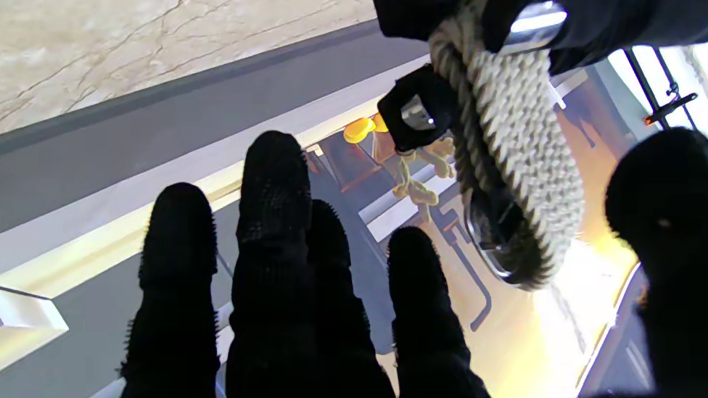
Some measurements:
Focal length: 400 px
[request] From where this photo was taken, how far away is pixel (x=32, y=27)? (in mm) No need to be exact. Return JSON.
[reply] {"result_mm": 244}
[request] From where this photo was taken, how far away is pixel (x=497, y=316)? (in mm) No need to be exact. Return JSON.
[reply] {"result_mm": 564}
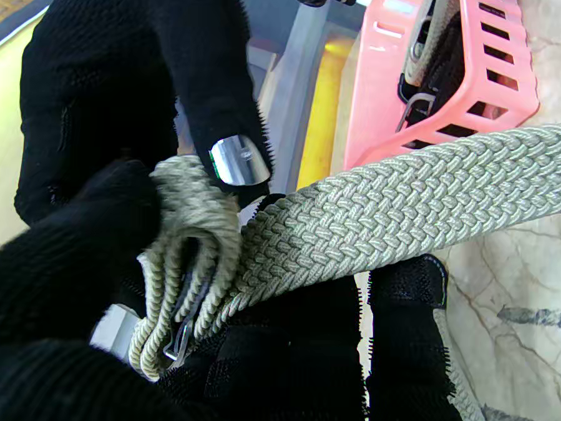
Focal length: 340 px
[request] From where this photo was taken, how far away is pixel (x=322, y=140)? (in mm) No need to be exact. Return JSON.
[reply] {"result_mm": 718}
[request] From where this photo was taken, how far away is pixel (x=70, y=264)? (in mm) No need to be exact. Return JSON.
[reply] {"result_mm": 61}
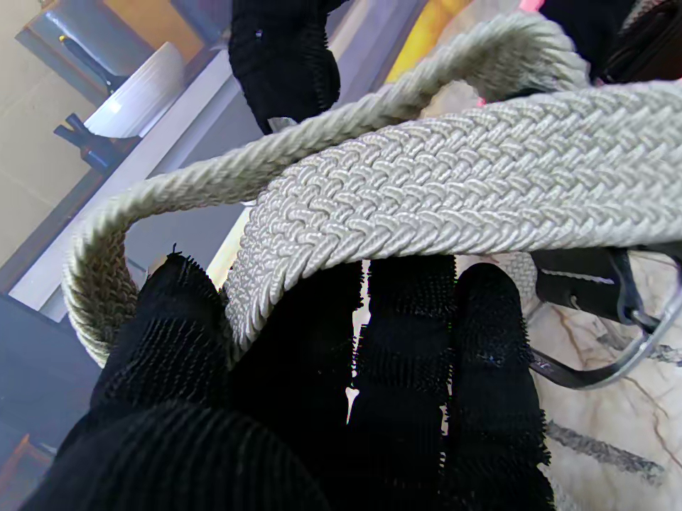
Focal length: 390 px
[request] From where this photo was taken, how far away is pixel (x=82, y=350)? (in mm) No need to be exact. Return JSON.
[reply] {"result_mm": 313}
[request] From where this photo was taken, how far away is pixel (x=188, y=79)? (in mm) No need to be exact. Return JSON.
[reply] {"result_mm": 431}
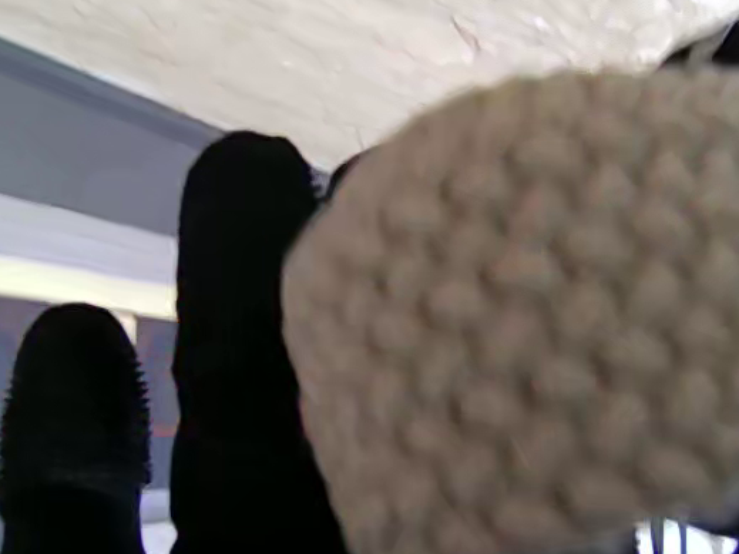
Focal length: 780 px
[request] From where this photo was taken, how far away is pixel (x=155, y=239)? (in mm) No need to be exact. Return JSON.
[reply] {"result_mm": 491}
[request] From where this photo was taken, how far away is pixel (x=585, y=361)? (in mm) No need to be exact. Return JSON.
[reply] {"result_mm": 66}
